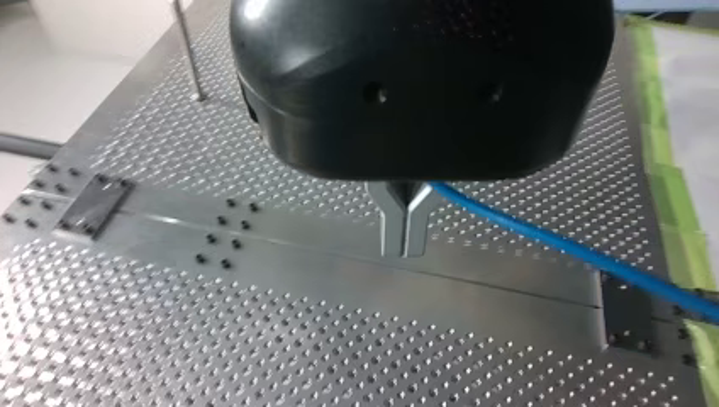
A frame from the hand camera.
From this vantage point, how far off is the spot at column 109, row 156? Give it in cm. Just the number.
69.0
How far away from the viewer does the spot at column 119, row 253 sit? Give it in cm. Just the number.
58.7
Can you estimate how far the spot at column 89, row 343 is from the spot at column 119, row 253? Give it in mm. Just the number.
111
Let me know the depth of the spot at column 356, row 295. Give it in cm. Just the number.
56.5
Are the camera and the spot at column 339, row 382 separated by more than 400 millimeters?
yes
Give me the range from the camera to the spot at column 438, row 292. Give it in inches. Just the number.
22.5
